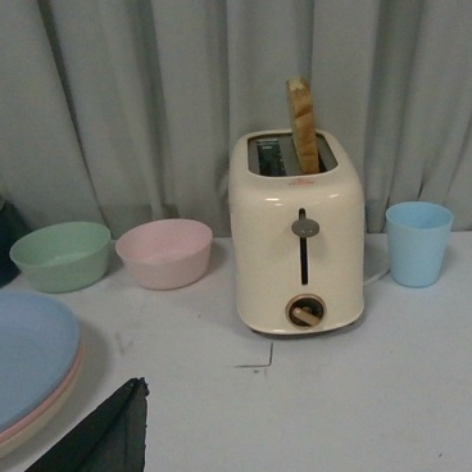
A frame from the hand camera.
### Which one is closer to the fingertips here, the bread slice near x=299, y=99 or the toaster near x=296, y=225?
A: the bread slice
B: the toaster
B

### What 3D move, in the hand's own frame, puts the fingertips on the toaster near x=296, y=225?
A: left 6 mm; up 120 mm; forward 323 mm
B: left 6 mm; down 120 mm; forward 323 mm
B

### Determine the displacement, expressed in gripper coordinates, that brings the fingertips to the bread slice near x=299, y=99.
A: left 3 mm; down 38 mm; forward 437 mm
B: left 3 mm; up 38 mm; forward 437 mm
A

